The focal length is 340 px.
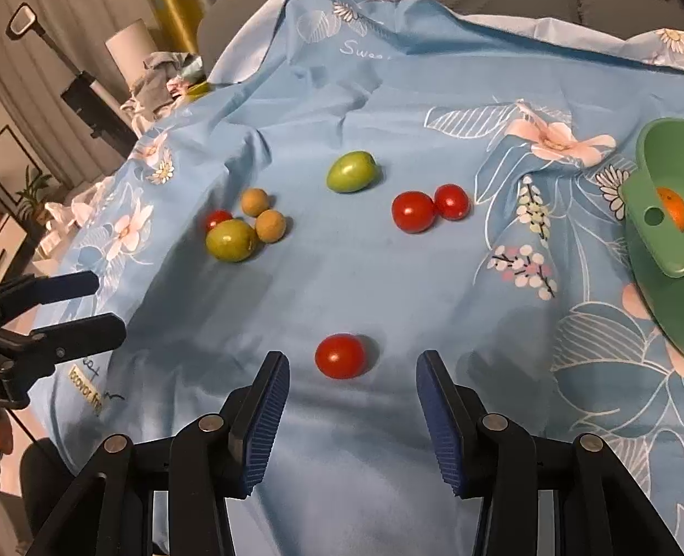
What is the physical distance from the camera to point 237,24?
0.515 meters

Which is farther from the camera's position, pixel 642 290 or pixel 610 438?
pixel 642 290

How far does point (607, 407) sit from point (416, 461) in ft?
0.364

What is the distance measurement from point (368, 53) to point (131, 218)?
18.00 inches

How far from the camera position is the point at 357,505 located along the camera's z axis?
14.5cm

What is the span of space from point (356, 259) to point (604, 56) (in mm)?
513

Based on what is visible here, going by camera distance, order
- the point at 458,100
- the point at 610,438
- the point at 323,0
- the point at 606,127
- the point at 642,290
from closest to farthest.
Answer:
the point at 610,438 → the point at 642,290 → the point at 606,127 → the point at 458,100 → the point at 323,0

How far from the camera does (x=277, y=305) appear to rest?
23.8 centimetres

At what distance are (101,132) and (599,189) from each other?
5.127ft

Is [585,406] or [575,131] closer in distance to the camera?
[585,406]

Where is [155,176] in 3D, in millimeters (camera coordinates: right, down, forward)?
(-268, -143, 415)

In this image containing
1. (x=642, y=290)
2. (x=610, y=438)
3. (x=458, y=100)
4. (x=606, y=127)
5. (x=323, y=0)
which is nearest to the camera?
(x=610, y=438)

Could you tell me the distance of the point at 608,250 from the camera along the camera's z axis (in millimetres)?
186

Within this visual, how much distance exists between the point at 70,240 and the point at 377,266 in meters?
0.897

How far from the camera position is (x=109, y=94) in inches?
38.67

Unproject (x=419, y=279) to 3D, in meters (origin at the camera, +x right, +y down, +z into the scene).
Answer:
(0.051, 0.001, 0.219)

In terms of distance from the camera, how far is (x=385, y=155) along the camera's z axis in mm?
302

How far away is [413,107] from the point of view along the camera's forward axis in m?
0.293

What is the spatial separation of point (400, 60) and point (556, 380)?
19.46 inches

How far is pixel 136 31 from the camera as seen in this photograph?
0.752m

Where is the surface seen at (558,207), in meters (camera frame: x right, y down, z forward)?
(0.153, -0.050, 0.200)

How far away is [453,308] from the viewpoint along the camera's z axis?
0.653 ft

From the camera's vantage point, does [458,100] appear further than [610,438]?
Yes
